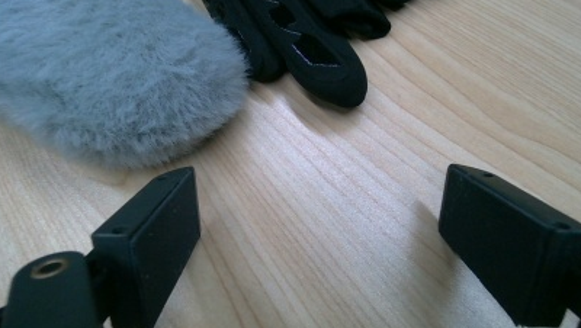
From where this photo was taken, how far away is point (9, 192)?
109 millimeters
depth from camera for point (44, 45)
99 millimeters
I'm wondering how far point (340, 216) is from point (482, 26).
123 millimeters
What is the depth value of point (173, 221)?
74 millimeters
What's the distance between point (173, 221) and point (9, 192)?
78 millimeters
